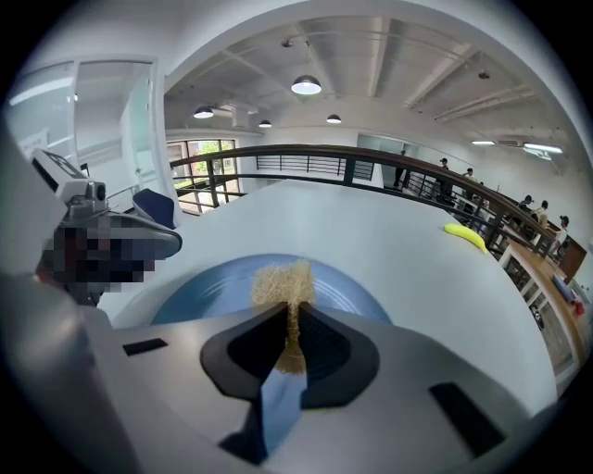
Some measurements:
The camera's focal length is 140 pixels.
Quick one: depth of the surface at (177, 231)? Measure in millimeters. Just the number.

302

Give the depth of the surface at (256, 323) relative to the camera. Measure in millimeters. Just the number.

69

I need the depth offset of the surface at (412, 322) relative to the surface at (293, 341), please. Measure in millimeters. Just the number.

35

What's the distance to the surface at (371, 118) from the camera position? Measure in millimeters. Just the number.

4074

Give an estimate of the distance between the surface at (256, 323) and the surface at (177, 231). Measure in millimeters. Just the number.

378

